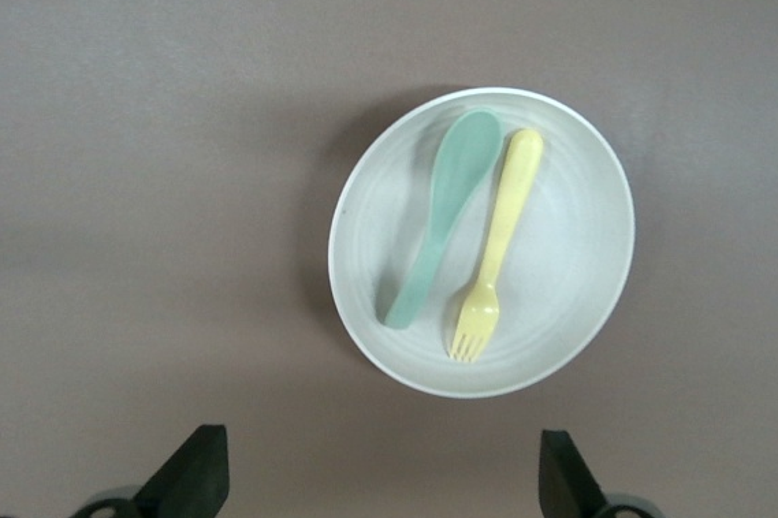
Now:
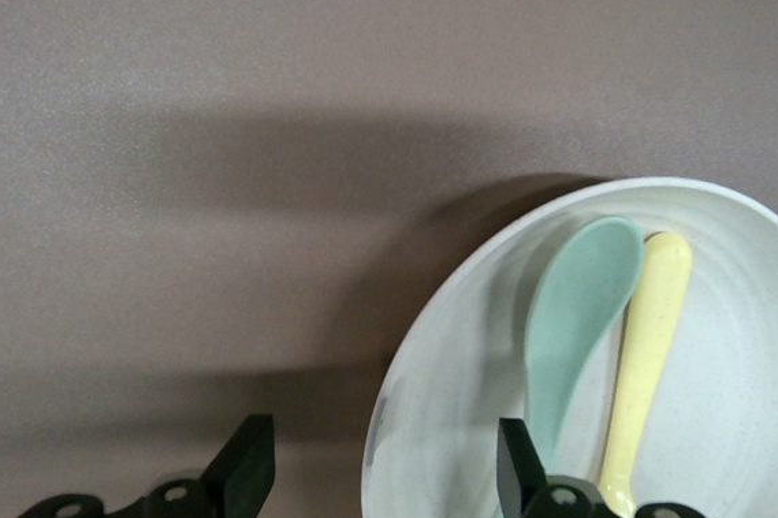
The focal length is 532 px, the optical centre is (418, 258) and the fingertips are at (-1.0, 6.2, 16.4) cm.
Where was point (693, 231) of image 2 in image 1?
[546, 131]
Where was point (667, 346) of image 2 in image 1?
[523, 200]
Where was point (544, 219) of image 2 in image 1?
[447, 107]
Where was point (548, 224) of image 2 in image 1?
[450, 113]
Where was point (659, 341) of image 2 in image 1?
[517, 195]
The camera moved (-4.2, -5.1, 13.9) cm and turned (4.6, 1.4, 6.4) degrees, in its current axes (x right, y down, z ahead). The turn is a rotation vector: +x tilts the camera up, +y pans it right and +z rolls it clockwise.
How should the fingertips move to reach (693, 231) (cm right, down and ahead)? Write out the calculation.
Same point in image 1: (546, 131)
Lens distortion: small
Without the rotation = (546, 131) rotated by (-4.6, -1.4, -6.4) degrees = (518, 163)
Shift in x = 518 − 693 = -175 px
Pixels from centre = 518 − 418 = 100 px
Depth = (focal length × move right − pixels from centre × move ahead) / shift = (532 × (-4.2) − 100 × 13.9) / (-175) = (-2234.4 − 1390) / (-175) = -3624.4 / (-175) = 20.7 cm
Right of the camera = (x − centre x) × depth / focal length = (693 − 418) × 20.7 / 532 = 10.7 cm
Down from the camera = (y − centre y) × depth / focal length = (231 − 258) × 20.7 / 532 = -1.1 cm
From the fingertips = (right, down, depth) − fingertips = (10.7, -1.1, 20.7) − (-1.0, 6.2, 16.4) = (11.7, -7.3, 4.3) cm
Is that point where the fingertips would close? no
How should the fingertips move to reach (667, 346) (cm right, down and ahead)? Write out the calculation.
Same point in image 1: (523, 200)
Lens distortion: small
Without the rotation = (523, 200) rotated by (-4.6, -1.4, -6.4) degrees = (504, 233)
Shift in x = 504 − 667 = -163 px
Pixels from centre = 504 − 418 = 86 px
Depth = (focal length × move right − pixels from centre × move ahead) / shift = (532 × (-4.2) − 86 × 13.9) / (-163) = (-2234.4 − 1195.4) / (-163) = -3429.8 / (-163) = 21.0 cm
Right of the camera = (x − centre x) × depth / focal length = (667 − 418) × 21.0 / 532 = 9.8 cm
Down from the camera = (y − centre y) × depth / focal length = (346 − 258) × 21.0 / 532 = 3.5 cm
From the fingertips = (right, down, depth) − fingertips = (9.8, 3.5, 21.0) − (-1.0, 6.2, 16.4) = (10.8, -2.7, 4.6) cm
Is that point where the fingertips would close? no
